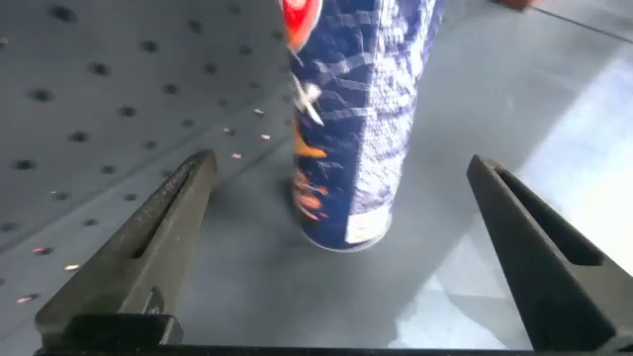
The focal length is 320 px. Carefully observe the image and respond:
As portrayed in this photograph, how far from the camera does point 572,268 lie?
0.076 m

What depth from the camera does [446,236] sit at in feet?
0.721

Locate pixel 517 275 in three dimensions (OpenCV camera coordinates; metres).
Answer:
(0.059, 0.027, 0.094)

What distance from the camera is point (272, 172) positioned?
24.6 centimetres

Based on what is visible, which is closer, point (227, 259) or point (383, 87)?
point (383, 87)

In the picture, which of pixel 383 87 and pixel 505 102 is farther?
pixel 505 102

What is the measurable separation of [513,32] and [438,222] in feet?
1.032

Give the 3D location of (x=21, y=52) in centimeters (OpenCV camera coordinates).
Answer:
(-10.7, -4.7, 11.6)

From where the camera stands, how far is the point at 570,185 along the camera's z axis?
0.822 feet

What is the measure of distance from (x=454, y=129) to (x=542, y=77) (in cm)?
14.3

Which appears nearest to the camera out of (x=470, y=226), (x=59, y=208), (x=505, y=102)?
(x=59, y=208)

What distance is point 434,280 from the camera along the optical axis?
200 millimetres

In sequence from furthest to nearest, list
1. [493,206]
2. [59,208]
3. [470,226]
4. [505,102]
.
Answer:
[505,102] > [470,226] > [59,208] > [493,206]

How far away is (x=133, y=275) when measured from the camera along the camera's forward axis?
0.237 ft

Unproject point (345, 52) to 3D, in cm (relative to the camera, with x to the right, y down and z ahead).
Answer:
(1.1, -4.6, 11.5)

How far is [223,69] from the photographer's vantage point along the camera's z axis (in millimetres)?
182

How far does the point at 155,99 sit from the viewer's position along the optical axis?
6.43 inches

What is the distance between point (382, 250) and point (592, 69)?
339 mm

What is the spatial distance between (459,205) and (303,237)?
11.7 cm

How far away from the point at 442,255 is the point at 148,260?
184 millimetres

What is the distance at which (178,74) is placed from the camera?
164mm
